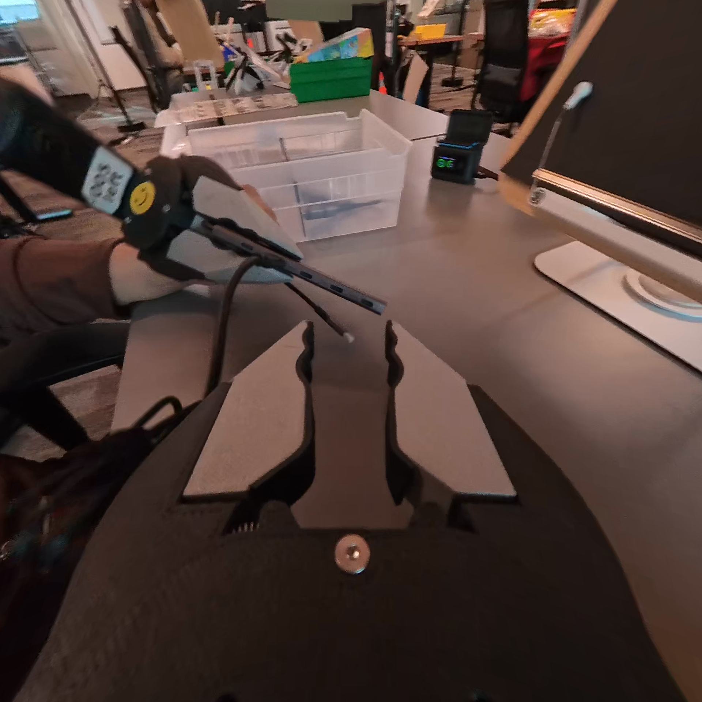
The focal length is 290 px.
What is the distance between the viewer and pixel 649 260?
0.20 metres

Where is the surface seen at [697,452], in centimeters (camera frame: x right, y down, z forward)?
(23.6, 6.9, 20.1)

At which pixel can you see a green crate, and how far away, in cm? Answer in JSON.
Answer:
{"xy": [330, 81], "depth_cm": 102.2}

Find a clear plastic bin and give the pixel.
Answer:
(304, 171)

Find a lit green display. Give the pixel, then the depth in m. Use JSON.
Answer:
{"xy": [442, 163], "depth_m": 0.511}

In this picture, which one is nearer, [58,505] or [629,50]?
[629,50]

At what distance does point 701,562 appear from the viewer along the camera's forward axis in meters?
0.16

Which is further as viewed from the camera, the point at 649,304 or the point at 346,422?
the point at 649,304

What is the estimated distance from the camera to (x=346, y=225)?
1.340ft

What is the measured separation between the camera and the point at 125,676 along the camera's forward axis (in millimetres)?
38

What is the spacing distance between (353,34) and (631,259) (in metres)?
1.25

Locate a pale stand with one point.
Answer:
(607, 265)

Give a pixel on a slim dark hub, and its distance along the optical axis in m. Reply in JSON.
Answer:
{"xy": [334, 286], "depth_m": 0.185}

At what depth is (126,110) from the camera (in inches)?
155.25

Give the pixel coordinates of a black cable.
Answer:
(224, 323)

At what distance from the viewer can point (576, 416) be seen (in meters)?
0.22

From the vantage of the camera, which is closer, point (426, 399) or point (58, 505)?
point (426, 399)

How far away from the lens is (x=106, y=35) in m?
4.33

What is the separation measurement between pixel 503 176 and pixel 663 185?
0.13m

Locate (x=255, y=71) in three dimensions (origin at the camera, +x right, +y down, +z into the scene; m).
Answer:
(-0.410, -1.193, 1.258)

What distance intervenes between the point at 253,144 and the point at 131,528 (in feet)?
1.86

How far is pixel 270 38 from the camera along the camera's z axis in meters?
3.63

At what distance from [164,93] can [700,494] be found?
240.3 centimetres
